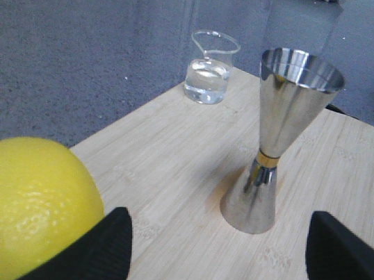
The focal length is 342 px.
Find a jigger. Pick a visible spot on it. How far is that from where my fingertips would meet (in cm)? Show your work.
Where the fingertips would meet: at (221, 232), depth ~ 11.6 cm
Jigger: at (278, 139), depth ~ 20.0 cm
Ahead = object depth - fingertip depth = 20.0 - 11.6 = 8.4 cm
Right of the fingertips ~ 3.3 cm
Down from the fingertips ~ -3.1 cm
Straight-line distance = sqrt(ahead**2 + right**2 + down**2) = sqrt(8.4**2 + 3.3**2 + (-3.1)**2) = 9.5 cm
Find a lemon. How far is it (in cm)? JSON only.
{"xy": [38, 205], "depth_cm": 15.0}
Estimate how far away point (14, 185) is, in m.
0.150
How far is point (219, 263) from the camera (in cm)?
21.1
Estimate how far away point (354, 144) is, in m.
0.364
